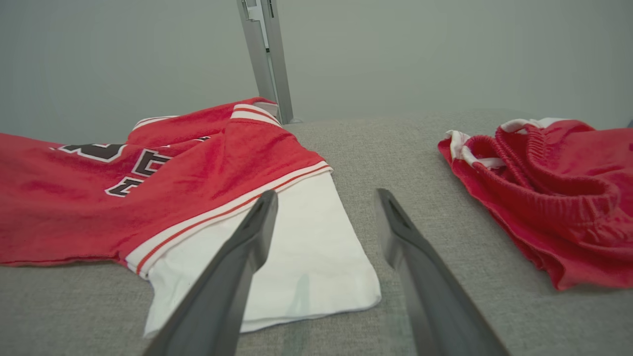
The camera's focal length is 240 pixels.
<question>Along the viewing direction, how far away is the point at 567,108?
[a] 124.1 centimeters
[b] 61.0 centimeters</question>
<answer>[b] 61.0 centimeters</answer>
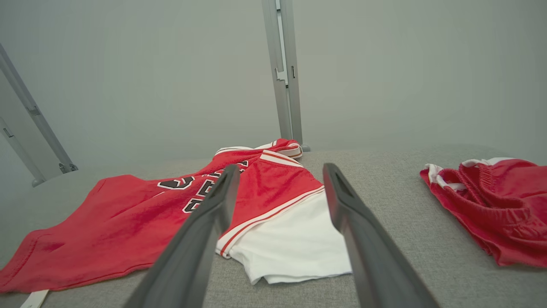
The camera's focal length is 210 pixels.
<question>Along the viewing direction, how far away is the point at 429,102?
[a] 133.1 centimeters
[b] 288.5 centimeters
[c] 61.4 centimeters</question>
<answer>[c] 61.4 centimeters</answer>
